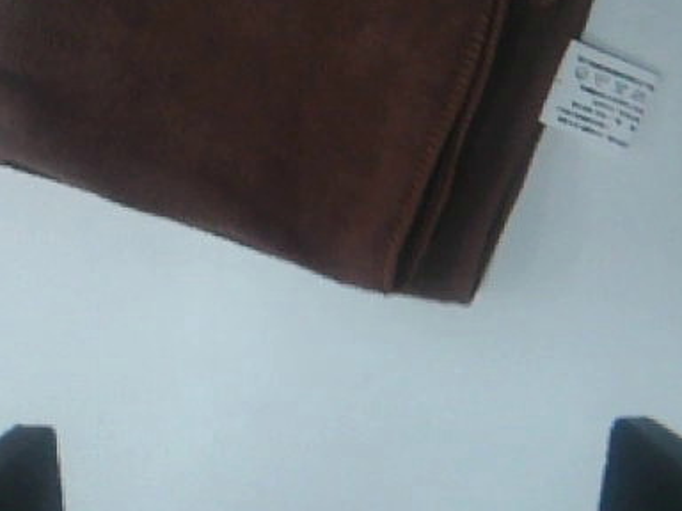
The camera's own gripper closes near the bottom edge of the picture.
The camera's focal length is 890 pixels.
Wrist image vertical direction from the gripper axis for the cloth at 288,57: up
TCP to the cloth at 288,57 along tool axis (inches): 6.5
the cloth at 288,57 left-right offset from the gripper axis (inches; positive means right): -0.3
